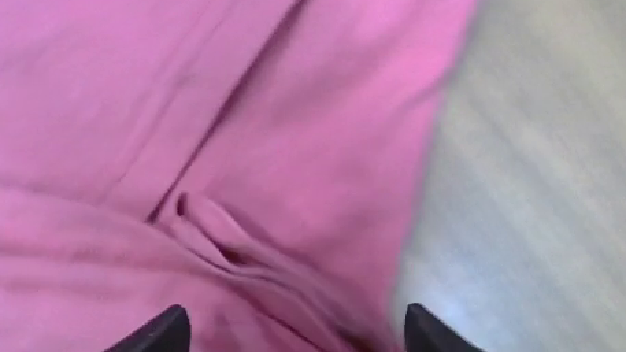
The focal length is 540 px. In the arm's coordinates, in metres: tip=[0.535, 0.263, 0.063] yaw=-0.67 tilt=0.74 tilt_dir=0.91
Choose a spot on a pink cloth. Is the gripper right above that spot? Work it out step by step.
Pink cloth: at (140, 112)
Where the gripper would land: (299, 287)
Offset right in the picture ≈ -0.052 m
Offset up in the picture ≈ 0.061 m
Picture right, in the arm's axes = (cos(yaw), sin(yaw)) = (cos(-0.67), sin(-0.67)) = (0.784, -0.621)
Picture up, in the arm's axes = (-sin(yaw), cos(yaw)) = (0.621, 0.784)
Move = offset right × picture right + offset up × picture up = -0.052 × (0.784, -0.621) + 0.061 × (0.621, 0.784) = (-0.003, 0.080) m
New position = tip + move = (0.535, 0.263) + (-0.003, 0.080) = (0.532, 0.343) m
Distance to move = √((-0.003)² + 0.080²) = 0.080 m
Lined up (within 0.02 m)? 0.080 ≥ 0.02, so no
